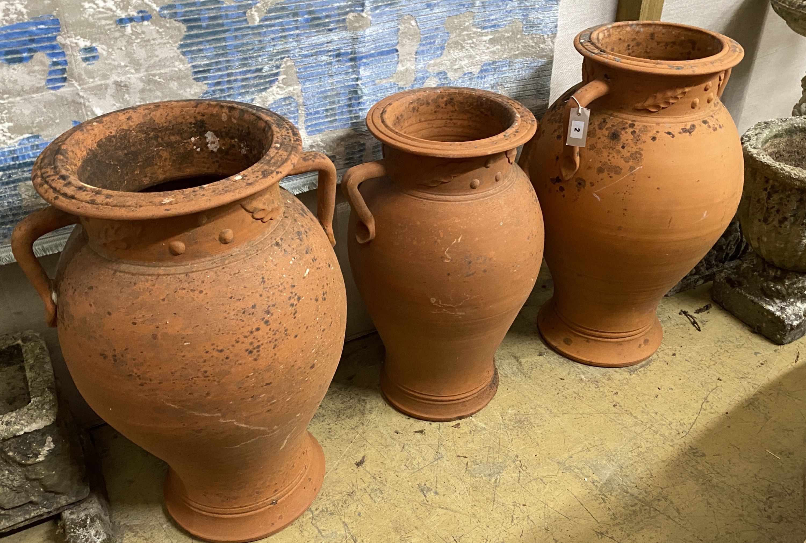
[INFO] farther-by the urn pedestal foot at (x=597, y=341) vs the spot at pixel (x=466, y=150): 0.49 metres
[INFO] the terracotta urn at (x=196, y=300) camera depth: 1.39 metres
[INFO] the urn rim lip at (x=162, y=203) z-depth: 1.33 metres
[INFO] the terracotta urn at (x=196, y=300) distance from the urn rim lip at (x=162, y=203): 0.15 metres
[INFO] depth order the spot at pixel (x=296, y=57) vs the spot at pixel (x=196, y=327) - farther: the spot at pixel (x=296, y=57)
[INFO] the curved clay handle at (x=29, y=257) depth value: 1.44 metres
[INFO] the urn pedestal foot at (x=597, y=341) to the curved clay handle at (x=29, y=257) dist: 1.20 metres
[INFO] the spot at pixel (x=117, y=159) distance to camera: 1.57 metres
